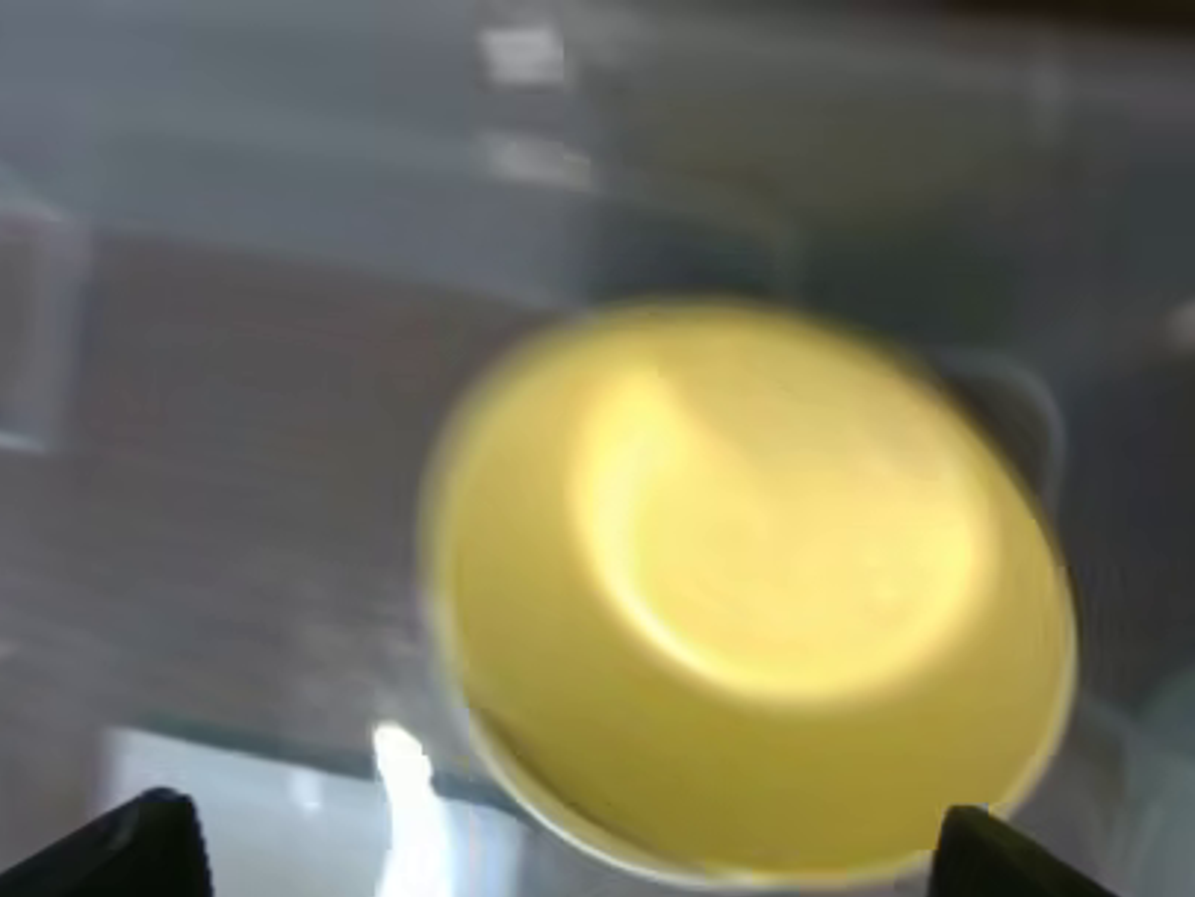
| lens-to-yellow cup distance | 19 cm |
| the yellow cup_width | 12 cm |
